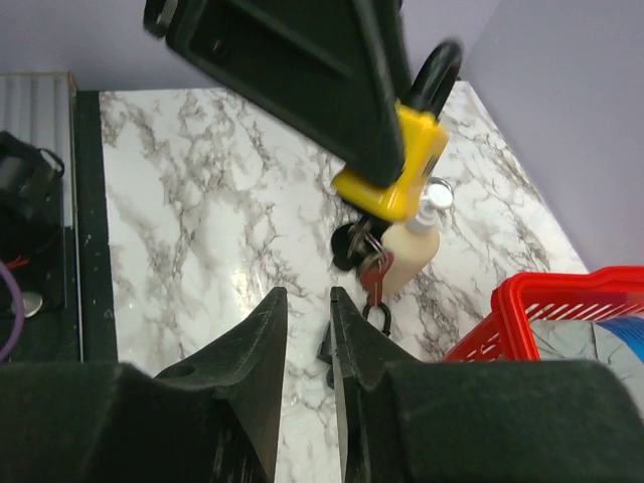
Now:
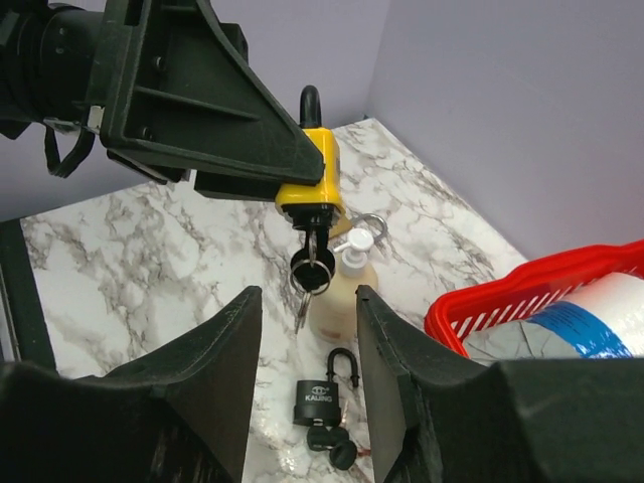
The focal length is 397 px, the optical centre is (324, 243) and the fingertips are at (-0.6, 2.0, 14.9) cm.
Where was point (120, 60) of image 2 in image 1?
out of view
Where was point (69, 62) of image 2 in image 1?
out of view
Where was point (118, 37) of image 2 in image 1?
out of view
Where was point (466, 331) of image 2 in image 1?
[535, 316]
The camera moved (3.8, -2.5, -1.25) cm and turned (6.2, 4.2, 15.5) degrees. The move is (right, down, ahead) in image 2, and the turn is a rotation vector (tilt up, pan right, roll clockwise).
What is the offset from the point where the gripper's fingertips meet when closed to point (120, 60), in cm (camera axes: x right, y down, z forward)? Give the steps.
Match in image 1: out of view, so can't triangulate
Depth by eye ~ 15.1 cm
Right of the camera ~ -7.9 cm
Down from the camera ~ -7.1 cm
Offset = (right, down, depth) - fingertips = (-7.9, -7.1, 15.1) - (-0.6, 2.0, 14.9) = (-7.3, -9.1, 0.2) cm
Between the fingers? no
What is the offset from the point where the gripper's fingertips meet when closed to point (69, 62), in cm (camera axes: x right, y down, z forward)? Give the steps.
Match in image 1: out of view, so can't triangulate
Depth by eye ~ 17.6 cm
Right of the camera ~ -11.5 cm
Down from the camera ~ -8.2 cm
Offset = (right, down, depth) - fingertips = (-11.5, -8.2, 17.6) - (-0.6, 2.0, 14.9) = (-10.9, -10.2, 2.7) cm
Between the fingers? no
